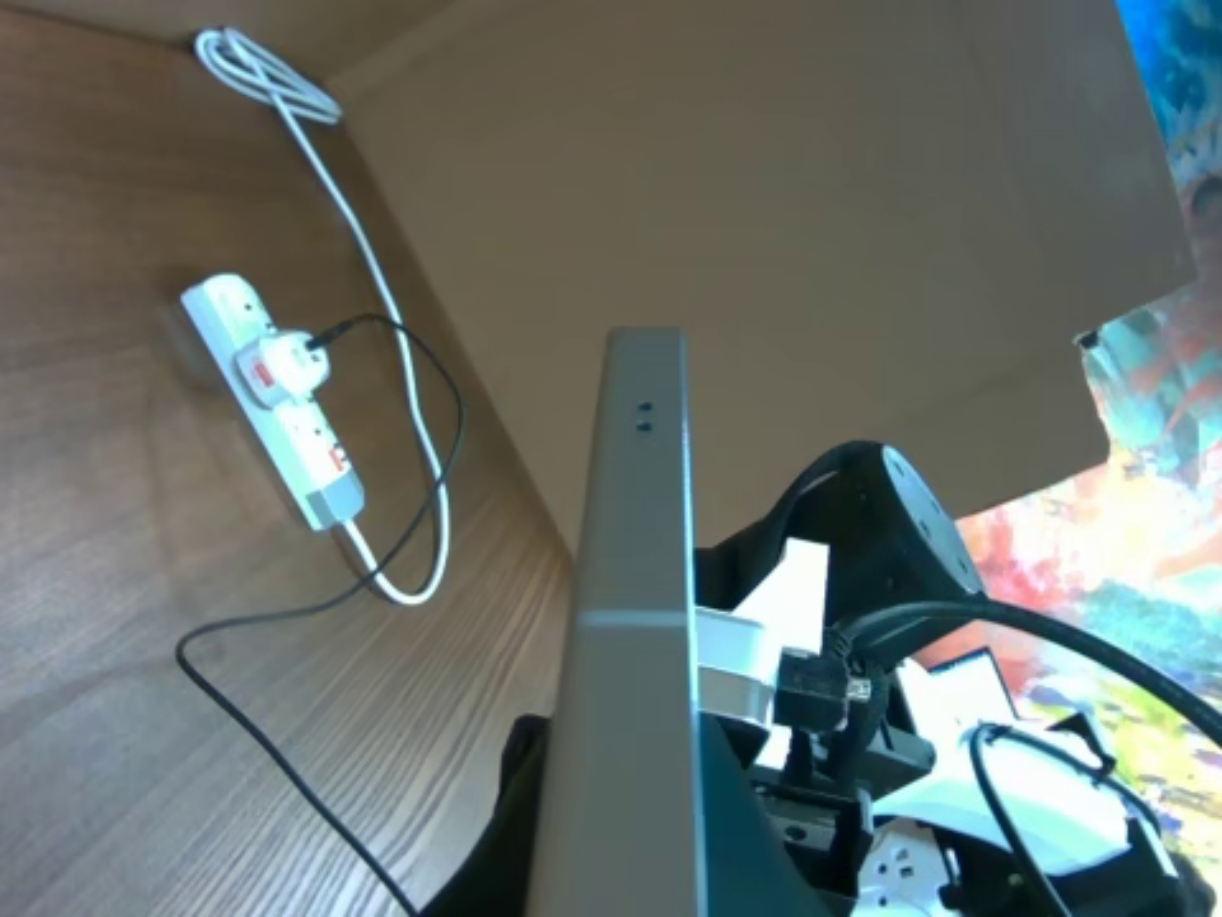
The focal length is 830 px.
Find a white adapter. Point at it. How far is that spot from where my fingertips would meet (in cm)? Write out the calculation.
Where the fingertips would meet: at (629, 753), depth ≈ 9.5 cm
White adapter: at (271, 368), depth ≈ 58.2 cm
Forward = object depth − fingertip depth = 58.2 − 9.5 = 48.7 cm
Right of the fingertips ≈ -25.9 cm
Down from the fingertips ≈ -9.9 cm
Total distance = √(forward² + right² + down²) = √(48.7² + (-25.9)² + (-9.9)²) = 56.0 cm
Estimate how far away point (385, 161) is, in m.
0.95
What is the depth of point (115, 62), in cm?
62.3
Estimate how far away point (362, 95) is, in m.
0.93
